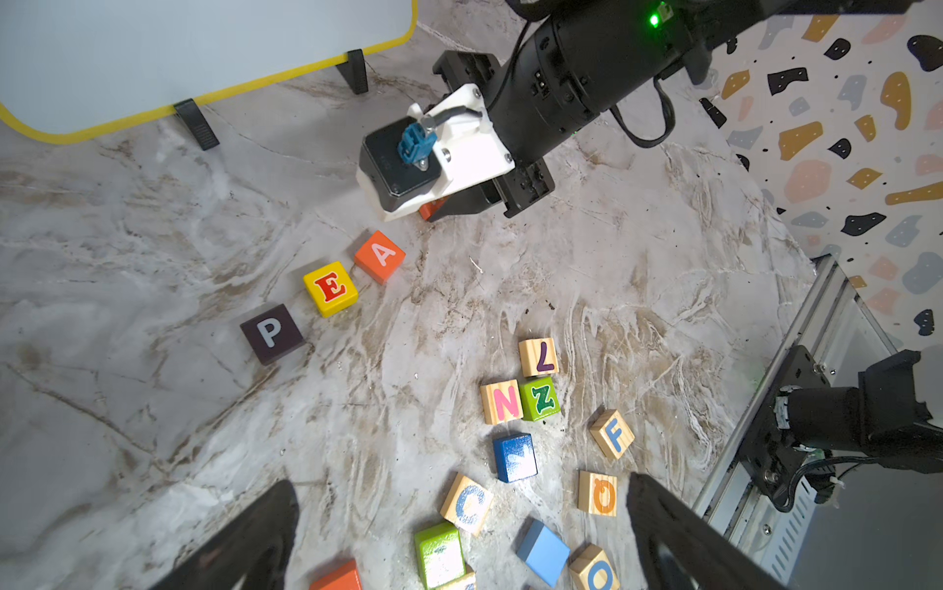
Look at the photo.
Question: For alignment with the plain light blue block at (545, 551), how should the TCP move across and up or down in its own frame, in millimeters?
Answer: 61 millimeters to the right / 184 millimeters down

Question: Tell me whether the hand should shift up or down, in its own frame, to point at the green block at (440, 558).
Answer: down

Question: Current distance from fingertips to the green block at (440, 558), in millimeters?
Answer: roughly 171 millimeters

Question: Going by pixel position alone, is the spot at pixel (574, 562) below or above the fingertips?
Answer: below

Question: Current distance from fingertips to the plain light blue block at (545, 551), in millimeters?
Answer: roughly 212 millimeters

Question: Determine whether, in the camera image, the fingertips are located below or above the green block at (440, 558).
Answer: above

